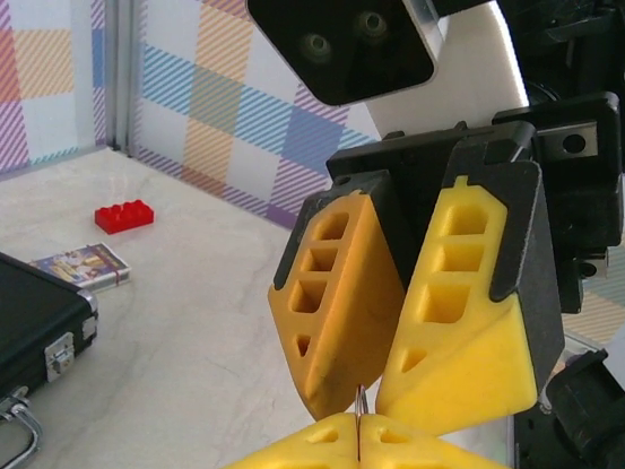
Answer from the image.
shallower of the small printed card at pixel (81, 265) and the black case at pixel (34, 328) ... The black case.
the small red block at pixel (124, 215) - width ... 4cm.
